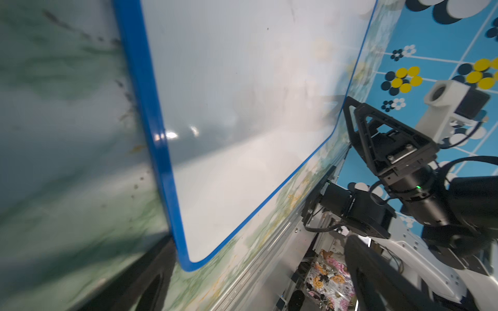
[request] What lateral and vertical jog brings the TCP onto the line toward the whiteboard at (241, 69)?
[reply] 0.008 m to the left; 0.081 m up
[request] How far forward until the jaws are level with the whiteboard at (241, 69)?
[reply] 0.036 m
